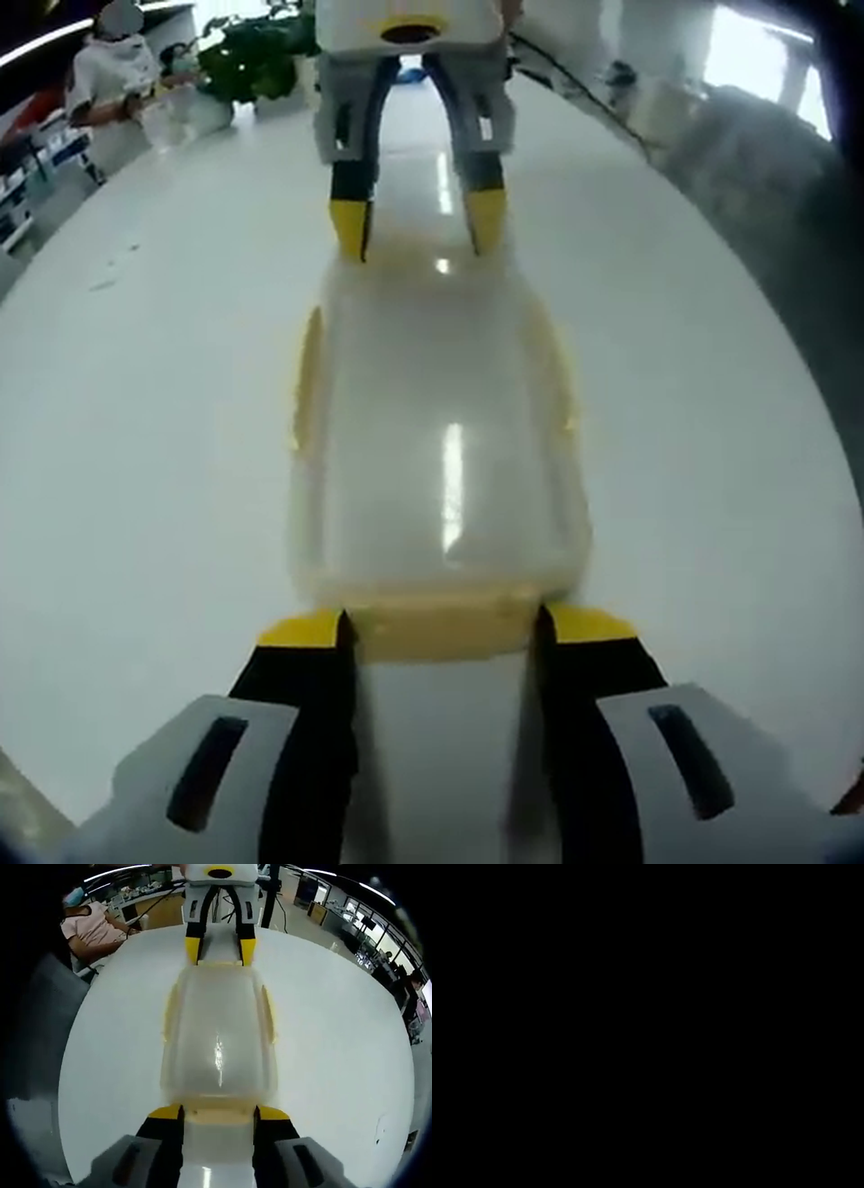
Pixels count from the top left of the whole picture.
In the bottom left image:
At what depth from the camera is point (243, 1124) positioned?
0.100 meters

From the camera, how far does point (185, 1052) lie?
0.127 meters

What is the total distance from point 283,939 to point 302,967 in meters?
0.111

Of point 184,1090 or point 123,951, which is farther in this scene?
point 123,951

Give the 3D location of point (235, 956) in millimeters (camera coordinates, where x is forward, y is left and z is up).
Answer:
(217, -32, 117)

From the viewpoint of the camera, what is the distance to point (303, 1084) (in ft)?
0.410

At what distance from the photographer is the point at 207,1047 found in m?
0.129

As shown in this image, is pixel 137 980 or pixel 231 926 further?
pixel 231 926

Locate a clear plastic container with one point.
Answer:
(217, 1040)

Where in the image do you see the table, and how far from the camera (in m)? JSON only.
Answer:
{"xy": [339, 1039], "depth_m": 0.150}

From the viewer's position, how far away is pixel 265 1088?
114 mm

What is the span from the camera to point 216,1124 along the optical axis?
0.329ft

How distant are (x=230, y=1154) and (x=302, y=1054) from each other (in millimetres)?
132

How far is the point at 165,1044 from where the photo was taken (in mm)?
139

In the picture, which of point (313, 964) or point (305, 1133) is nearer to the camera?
point (305, 1133)

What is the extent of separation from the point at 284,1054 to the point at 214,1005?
0.092m

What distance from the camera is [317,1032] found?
15.5 cm

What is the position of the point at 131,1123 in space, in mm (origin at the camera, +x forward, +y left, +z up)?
(104, 90, -99)

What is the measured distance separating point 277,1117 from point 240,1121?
0.035m
